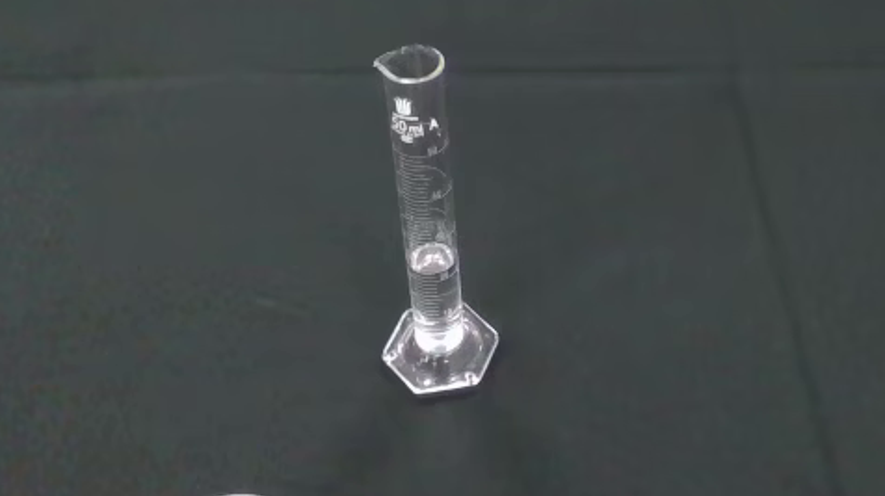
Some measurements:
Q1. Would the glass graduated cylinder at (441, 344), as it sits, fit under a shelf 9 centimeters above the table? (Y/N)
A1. N.

